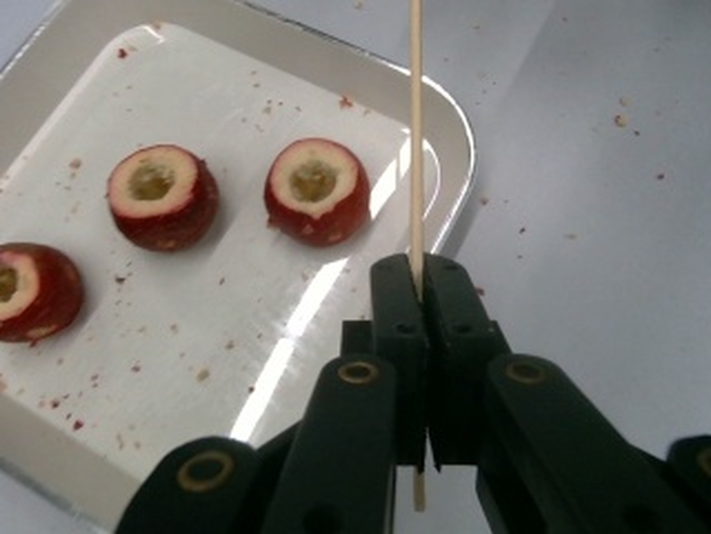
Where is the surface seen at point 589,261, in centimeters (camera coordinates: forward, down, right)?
(14.7, -0.2, 7.3)

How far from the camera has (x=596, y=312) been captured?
0.143m

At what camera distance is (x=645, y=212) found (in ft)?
0.494

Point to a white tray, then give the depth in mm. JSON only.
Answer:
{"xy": [227, 323], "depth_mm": 145}

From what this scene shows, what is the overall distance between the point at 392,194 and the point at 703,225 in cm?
9.8

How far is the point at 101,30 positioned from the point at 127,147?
0.154ft

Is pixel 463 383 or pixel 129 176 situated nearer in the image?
pixel 463 383

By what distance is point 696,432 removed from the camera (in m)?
0.132

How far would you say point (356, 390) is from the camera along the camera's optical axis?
0.065m

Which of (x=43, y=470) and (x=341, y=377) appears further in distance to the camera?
(x=43, y=470)

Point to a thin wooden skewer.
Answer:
(416, 134)

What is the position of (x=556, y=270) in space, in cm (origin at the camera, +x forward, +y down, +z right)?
(14.7, 0.1, 6.2)

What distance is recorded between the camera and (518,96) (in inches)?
6.49

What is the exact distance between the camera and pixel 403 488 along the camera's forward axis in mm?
131

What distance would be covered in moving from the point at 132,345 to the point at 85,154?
69 mm

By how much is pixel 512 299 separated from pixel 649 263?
0.146ft

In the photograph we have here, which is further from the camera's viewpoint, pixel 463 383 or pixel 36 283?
pixel 36 283

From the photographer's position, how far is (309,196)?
0.445 feet

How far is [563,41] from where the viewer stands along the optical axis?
0.170m
